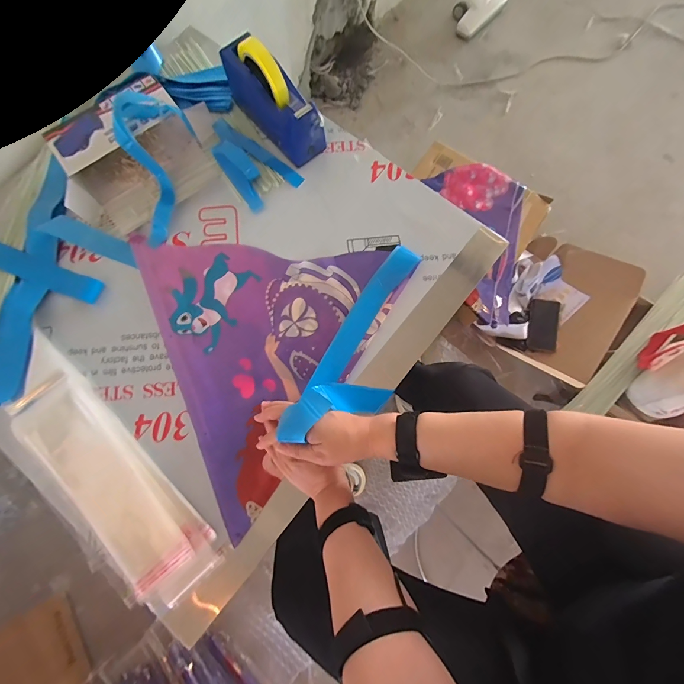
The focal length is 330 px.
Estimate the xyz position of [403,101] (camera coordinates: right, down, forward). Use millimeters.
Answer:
(212, -833, 1158)

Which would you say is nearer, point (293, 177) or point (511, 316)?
point (293, 177)

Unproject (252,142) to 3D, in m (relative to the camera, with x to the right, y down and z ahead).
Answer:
(-0.165, -0.366, 0.615)

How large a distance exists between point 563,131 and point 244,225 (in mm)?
1124

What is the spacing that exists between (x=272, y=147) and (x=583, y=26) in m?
1.398

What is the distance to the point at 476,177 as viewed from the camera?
0.937 meters

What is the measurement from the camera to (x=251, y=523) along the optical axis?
1.589 feet

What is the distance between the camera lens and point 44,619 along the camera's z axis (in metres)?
0.810

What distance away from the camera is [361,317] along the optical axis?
21.64 inches

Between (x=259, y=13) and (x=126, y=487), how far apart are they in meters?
1.124

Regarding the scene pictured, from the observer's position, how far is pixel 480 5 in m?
1.140

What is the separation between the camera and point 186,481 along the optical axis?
0.497 m

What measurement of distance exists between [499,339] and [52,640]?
53.46 inches

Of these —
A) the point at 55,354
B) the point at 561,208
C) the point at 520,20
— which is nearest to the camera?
the point at 55,354

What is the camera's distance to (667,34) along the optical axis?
1.137 m

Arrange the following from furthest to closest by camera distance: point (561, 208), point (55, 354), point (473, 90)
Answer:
point (473, 90) > point (561, 208) > point (55, 354)

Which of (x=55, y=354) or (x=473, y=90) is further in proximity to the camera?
(x=473, y=90)

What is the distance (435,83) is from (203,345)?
1242 millimetres

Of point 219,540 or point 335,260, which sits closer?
point 219,540

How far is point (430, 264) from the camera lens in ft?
1.873

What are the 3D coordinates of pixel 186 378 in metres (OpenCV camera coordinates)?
(-0.248, 0.059, 0.531)

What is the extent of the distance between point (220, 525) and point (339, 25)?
1394mm

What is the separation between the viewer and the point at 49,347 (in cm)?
54.1
